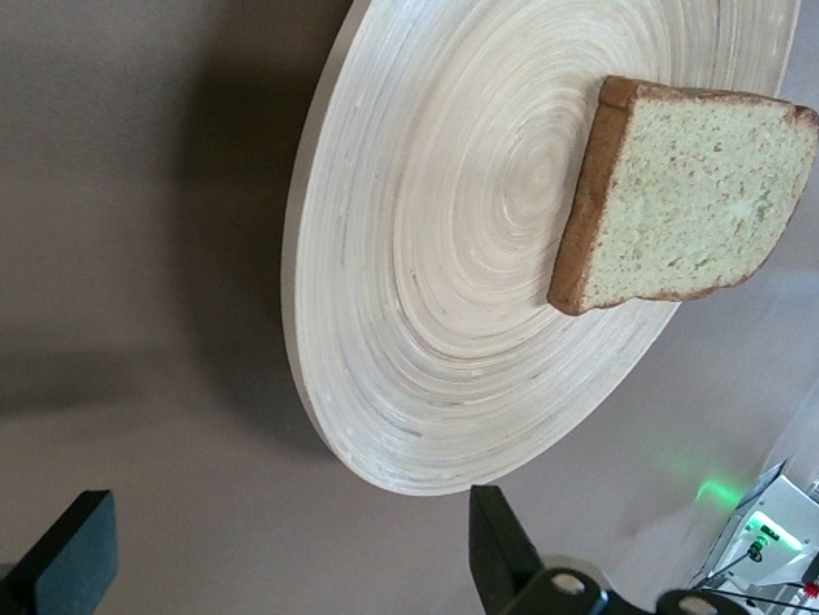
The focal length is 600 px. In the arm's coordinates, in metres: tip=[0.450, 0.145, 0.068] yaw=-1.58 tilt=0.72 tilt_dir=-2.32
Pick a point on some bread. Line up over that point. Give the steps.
Bread: at (694, 174)
Going straight down, the gripper lands at: (194, 361)
Gap right in the picture ~ 0.249 m
Gap up in the picture ~ 0.023 m
Picture right, in the arm's axes = (cos(yaw), sin(yaw)) = (cos(-1.58), sin(-1.58)) = (-0.009, -1.000)
Picture up, in the arm's axes = (-sin(yaw), cos(yaw)) = (1.000, -0.009)
Move = gap right * picture right + gap up * picture up = 0.249 * (-0.009, -1.000) + 0.023 * (1.000, -0.009) = (0.021, -0.249) m
New position = tip + move = (0.450, 0.145) + (0.021, -0.249) = (0.471, -0.104) m
Length of the move = sqrt(0.021**2 + (-0.249)**2) = 0.250 m
Lined up to begin with (within 0.02 m)? 0.250 >= 0.02, so no
